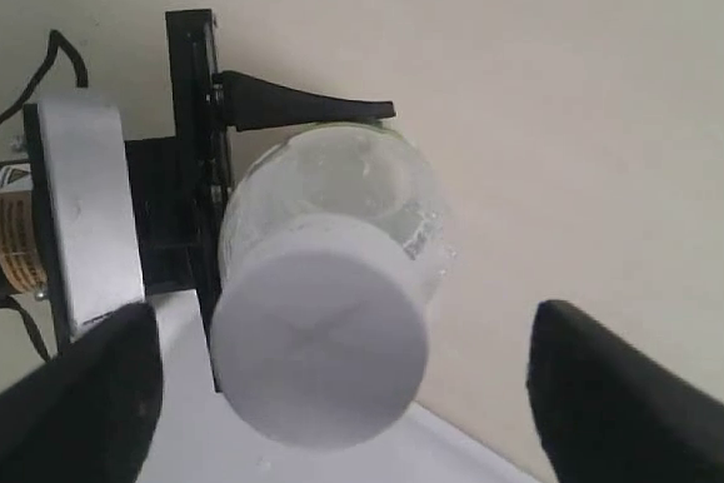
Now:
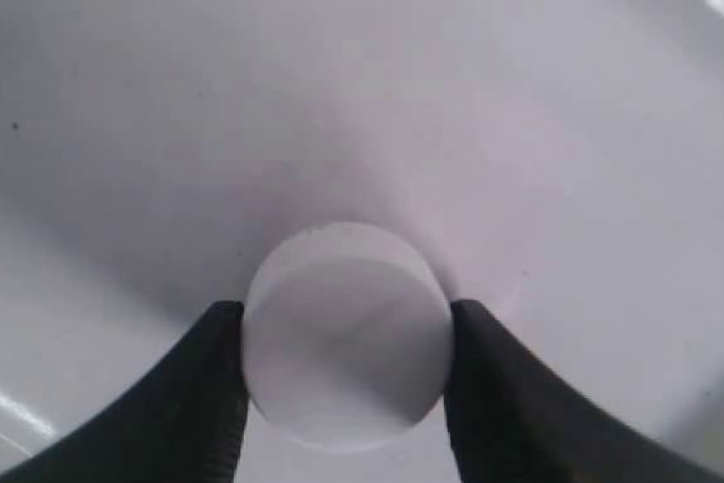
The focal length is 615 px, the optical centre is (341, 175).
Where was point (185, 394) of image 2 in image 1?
on the gripper
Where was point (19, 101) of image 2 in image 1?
out of view
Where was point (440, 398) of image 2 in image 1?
on the gripper
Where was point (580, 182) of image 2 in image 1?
out of view
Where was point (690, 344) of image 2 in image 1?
out of view
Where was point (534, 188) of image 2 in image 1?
out of view
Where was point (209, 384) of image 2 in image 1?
on the gripper
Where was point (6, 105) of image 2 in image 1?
out of view
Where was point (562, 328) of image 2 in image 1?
out of view
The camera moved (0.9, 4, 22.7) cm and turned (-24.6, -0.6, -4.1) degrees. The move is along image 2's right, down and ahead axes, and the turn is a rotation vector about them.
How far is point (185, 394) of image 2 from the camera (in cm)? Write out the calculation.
Match in image 1: it moves with the camera, so can't triangulate
Estimated depth ≈ 7.7 cm
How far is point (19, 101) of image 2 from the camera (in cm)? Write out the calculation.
Match in image 1: out of view, so can't triangulate
Estimated depth ≈ 12.8 cm
